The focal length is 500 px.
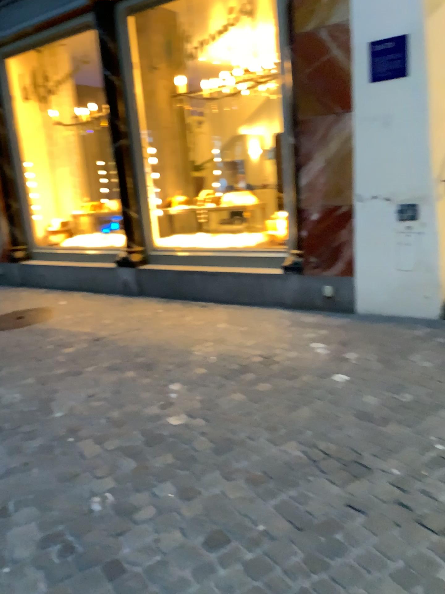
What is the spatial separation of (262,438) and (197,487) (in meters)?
0.45

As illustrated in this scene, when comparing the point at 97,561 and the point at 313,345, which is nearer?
the point at 97,561

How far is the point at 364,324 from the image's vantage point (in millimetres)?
3878

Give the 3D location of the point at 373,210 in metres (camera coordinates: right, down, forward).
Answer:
(1.17, -0.66, 3.86)

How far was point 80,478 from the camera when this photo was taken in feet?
7.39

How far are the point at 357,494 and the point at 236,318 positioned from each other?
253cm

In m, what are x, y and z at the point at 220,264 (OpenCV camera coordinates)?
(-0.02, -0.32, 4.88)

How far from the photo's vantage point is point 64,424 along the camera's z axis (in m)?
2.76

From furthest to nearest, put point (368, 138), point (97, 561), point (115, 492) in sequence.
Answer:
point (368, 138) > point (115, 492) > point (97, 561)

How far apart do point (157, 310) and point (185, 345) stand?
3.55 ft

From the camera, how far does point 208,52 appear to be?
4720 millimetres

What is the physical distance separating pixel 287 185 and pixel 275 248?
659mm

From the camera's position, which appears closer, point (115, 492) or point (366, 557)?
point (366, 557)

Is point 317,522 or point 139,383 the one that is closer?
point 317,522

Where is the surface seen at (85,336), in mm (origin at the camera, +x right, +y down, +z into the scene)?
(-1157, 333, 4233)

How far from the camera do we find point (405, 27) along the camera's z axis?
342 centimetres

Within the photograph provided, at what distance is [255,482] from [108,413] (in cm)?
110

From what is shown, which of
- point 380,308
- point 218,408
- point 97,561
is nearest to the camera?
point 97,561

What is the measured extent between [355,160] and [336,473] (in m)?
2.57

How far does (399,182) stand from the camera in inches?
146

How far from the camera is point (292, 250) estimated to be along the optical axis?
4375mm

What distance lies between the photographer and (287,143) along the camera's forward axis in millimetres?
4141

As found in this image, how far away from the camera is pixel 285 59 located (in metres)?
4.02
